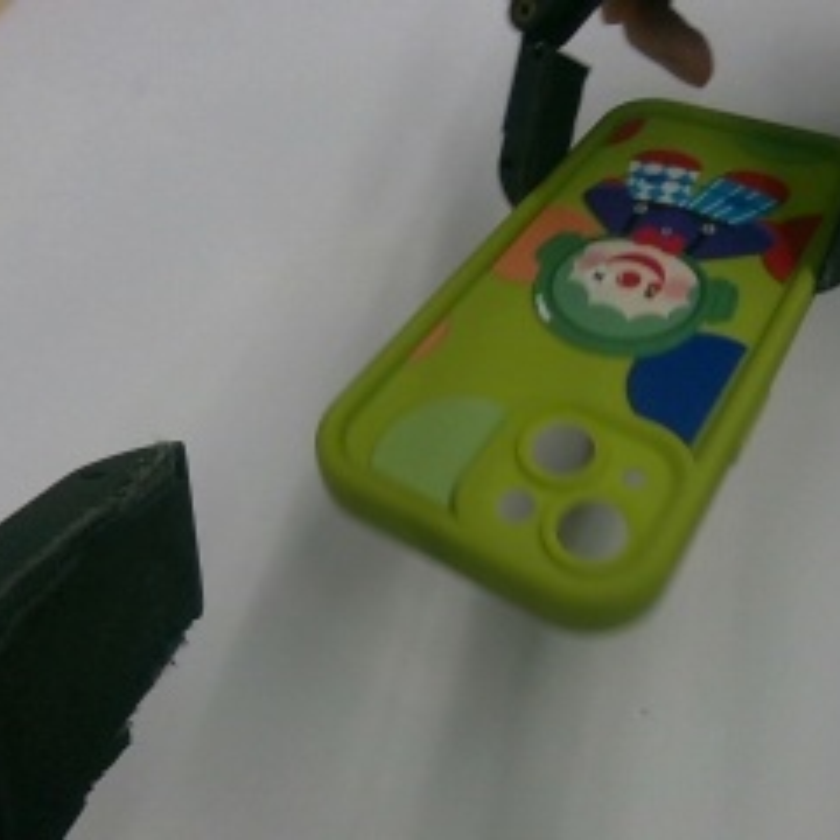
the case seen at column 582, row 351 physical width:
3.1 inches
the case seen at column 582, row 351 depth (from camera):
6.7 inches
